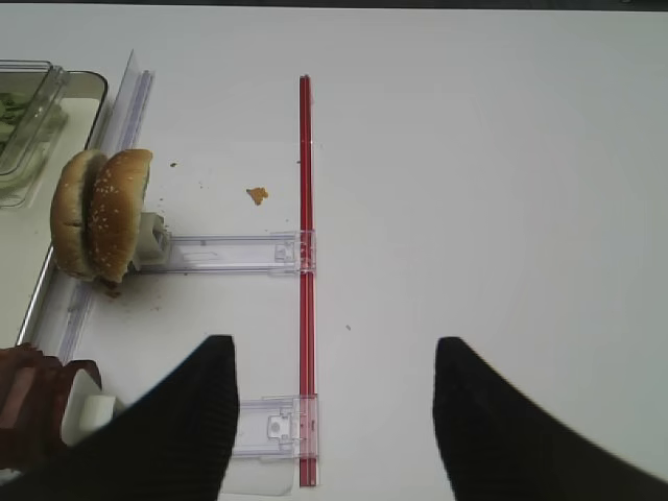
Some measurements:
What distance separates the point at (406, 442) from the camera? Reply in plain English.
From where the picture was taken, the point at (406, 442) is about 29.1 cm away.
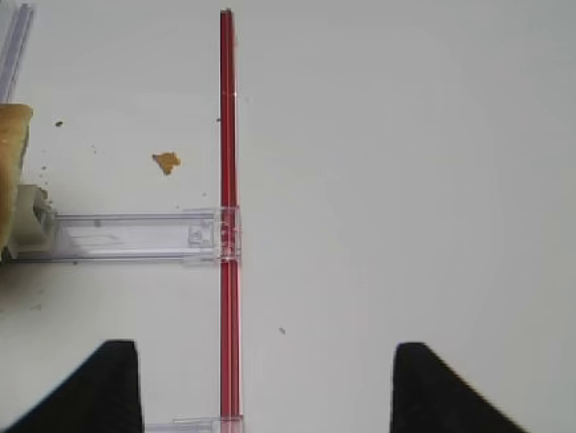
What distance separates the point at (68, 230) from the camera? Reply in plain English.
From where the picture was taken, the point at (68, 230) is about 35.3 cm away.
